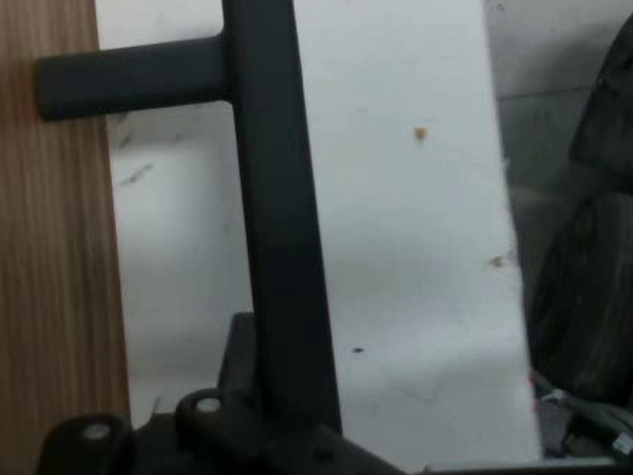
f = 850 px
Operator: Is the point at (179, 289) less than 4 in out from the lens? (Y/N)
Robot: N
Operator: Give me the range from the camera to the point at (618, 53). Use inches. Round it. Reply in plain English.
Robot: From the lens, the point at (618, 53) is about 25 in away.
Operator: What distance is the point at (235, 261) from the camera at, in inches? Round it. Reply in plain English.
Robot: From where the picture was taken, the point at (235, 261) is about 9 in away.
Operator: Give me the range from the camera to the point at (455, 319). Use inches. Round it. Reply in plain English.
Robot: The depth of the point at (455, 319) is 9 in.
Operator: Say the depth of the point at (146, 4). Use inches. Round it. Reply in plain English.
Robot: Measured from the camera, the point at (146, 4) is 10 in away.
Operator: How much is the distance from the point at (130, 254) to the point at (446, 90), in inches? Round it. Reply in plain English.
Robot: The vector from the point at (130, 254) to the point at (446, 90) has a length of 4 in.
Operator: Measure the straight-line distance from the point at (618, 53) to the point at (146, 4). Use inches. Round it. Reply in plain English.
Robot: In the real scene, the point at (618, 53) and the point at (146, 4) are separated by 19 in, point to point.
